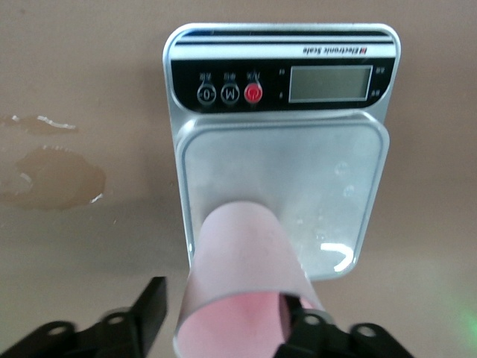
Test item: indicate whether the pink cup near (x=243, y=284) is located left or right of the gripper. Easy: right.
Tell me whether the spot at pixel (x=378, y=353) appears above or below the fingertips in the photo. In the photo, the spot at pixel (x=378, y=353) is below the fingertips.
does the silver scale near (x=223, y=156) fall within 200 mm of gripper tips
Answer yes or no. yes
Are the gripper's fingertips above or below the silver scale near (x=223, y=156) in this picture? The gripper's fingertips appear below the silver scale near (x=223, y=156) in the picture.
